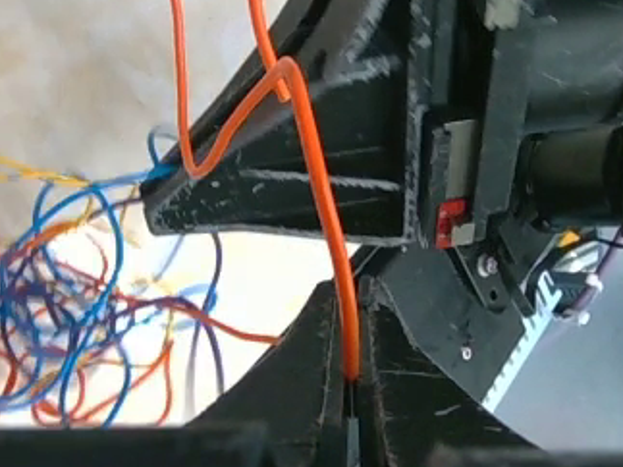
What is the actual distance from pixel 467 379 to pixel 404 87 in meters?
0.290

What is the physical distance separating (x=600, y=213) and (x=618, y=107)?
0.824 feet

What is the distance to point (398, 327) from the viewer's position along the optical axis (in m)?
0.117

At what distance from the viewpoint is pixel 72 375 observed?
293 mm

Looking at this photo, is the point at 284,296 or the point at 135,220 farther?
the point at 284,296

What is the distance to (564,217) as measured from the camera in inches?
17.93

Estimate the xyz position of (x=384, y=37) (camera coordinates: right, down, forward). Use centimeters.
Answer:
(1.7, -4.6, 17.4)

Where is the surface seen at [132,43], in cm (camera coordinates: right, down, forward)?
(-7.2, -7.7, 30.6)

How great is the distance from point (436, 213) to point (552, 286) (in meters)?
0.329

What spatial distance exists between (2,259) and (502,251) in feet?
0.936

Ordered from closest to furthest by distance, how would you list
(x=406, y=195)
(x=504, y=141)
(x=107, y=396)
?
(x=504, y=141), (x=406, y=195), (x=107, y=396)

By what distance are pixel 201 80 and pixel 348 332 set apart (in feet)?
0.771

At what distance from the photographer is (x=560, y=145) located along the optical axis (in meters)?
0.444

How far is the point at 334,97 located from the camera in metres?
0.188

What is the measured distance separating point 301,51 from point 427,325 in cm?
25.0

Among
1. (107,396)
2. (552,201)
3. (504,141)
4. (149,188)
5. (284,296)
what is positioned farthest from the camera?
(552,201)

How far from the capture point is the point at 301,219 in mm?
228

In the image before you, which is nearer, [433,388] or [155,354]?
[433,388]

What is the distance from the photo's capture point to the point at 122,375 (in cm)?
30.6

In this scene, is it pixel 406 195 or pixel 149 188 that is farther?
pixel 149 188

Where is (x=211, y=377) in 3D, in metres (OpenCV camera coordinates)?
(-0.043, 0.062, 0.333)

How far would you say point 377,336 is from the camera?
110 mm

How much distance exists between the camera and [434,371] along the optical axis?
0.098 meters
